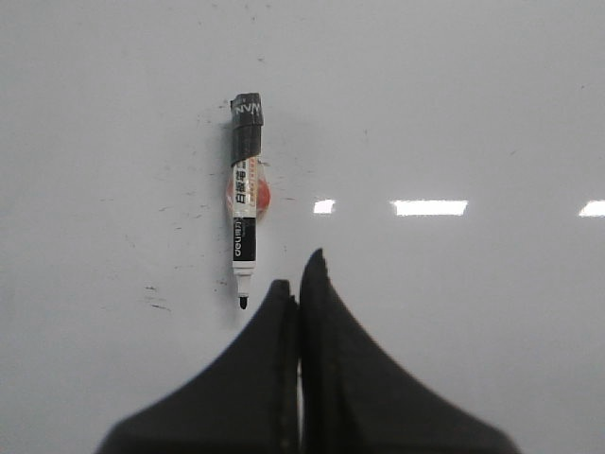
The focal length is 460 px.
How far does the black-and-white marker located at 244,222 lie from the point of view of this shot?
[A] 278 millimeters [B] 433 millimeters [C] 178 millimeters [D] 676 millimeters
A

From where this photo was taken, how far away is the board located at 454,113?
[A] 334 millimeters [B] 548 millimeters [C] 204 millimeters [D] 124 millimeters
A

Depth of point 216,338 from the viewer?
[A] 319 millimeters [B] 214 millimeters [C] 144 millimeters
A

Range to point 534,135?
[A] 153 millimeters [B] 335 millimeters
B

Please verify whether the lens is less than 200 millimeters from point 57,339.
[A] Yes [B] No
B

